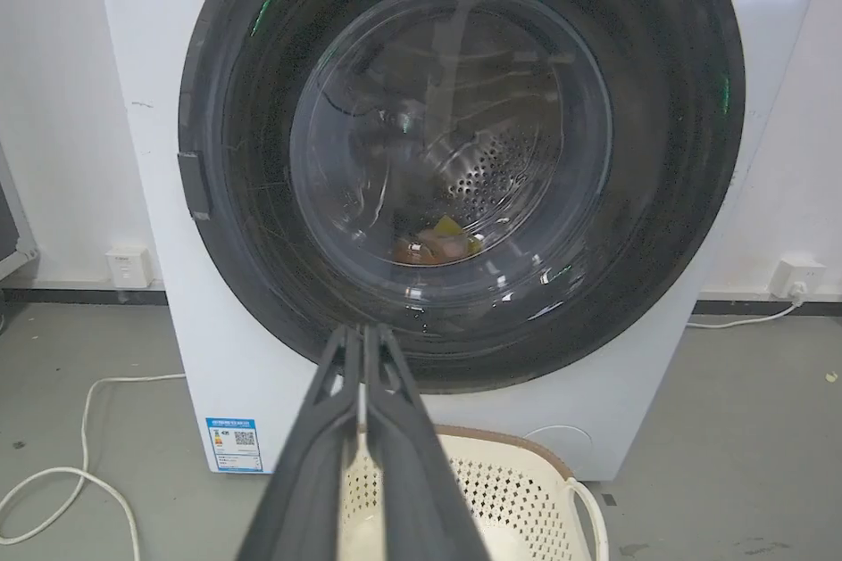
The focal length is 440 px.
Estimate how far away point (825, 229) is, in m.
1.006
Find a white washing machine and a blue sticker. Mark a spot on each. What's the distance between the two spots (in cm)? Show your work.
White washing machine: pixel (444, 168), depth ≈ 46.8 cm
Blue sticker: pixel (233, 435), depth ≈ 62.3 cm
Gap across the image ≈ 43.1 cm
Depth gap = 62.3 - 46.8 = 15.5 cm
Straight-line distance = √(gap across the image² + depth gap²) = √(43.1² + 15.5²) = 45.8 cm
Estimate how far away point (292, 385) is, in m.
0.574
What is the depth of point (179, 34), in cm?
37.5
